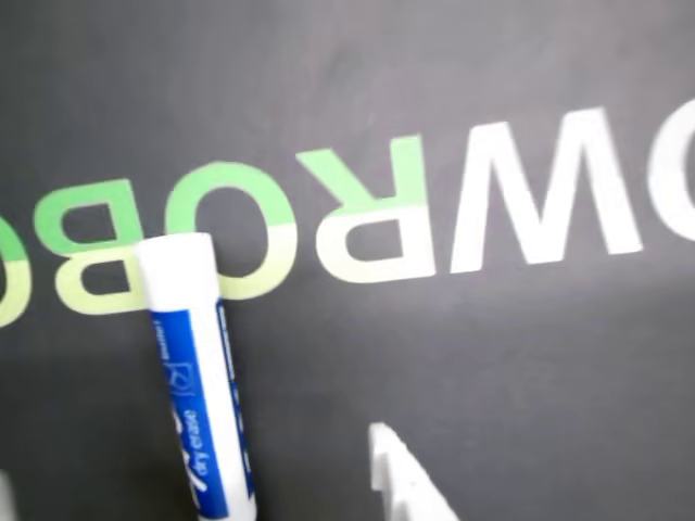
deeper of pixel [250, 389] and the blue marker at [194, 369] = Pixel [250, 389].
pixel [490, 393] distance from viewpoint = 11.5 cm.
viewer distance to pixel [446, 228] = 10.6 cm.
